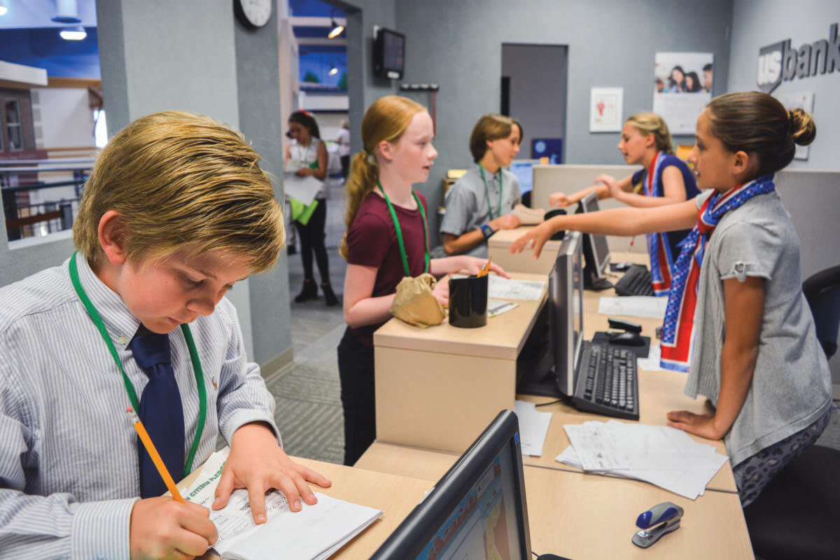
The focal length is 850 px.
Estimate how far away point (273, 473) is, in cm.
113.8
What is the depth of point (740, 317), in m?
1.533
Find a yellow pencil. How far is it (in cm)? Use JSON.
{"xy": [154, 454], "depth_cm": 105.0}
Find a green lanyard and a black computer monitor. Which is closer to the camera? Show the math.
Green lanyard: at (125, 377), depth ≈ 110.6 cm
Black computer monitor: at (566, 311), depth ≈ 162.1 cm
Depths: 110.6 < 162.1
Answer: green lanyard
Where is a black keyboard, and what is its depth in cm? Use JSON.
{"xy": [607, 381], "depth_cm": 179.6}
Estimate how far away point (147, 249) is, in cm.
106.8
